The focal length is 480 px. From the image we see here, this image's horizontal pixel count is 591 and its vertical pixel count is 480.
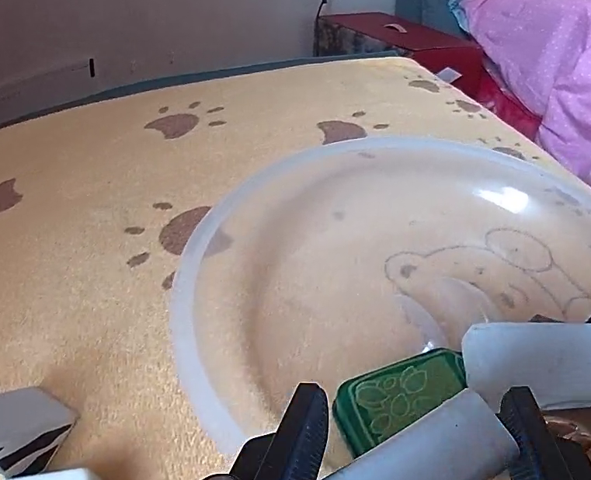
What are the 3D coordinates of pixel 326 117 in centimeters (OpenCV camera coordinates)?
(2.2, -9.4, 36.3)

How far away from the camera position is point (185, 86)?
41.9 centimetres

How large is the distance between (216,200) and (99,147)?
4.96 inches

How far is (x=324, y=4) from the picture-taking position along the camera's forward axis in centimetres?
154.1

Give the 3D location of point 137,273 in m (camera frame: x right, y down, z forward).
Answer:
(-0.081, 0.015, 0.234)

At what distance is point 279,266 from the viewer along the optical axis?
23.7 centimetres

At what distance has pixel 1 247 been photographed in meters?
0.254

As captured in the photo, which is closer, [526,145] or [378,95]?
[526,145]

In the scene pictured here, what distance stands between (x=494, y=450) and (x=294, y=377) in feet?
0.364

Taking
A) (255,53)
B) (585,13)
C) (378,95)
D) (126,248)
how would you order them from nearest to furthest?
(126,248) → (378,95) → (585,13) → (255,53)

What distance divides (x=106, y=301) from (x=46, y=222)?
90 millimetres

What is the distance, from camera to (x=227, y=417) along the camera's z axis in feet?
0.451

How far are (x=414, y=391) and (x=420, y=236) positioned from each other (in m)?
0.113

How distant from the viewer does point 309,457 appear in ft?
0.298

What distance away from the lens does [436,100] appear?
39.9cm

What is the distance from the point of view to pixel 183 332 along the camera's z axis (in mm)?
164

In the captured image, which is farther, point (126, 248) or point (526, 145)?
point (526, 145)

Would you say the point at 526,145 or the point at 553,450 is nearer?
the point at 553,450

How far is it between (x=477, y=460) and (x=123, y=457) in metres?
0.134

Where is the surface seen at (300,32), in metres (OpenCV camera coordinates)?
(-0.011, -0.722, 1.569)

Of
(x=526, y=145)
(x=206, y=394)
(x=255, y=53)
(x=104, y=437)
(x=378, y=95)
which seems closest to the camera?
(x=206, y=394)

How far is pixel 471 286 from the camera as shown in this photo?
221mm

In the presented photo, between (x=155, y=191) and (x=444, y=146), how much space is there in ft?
0.574
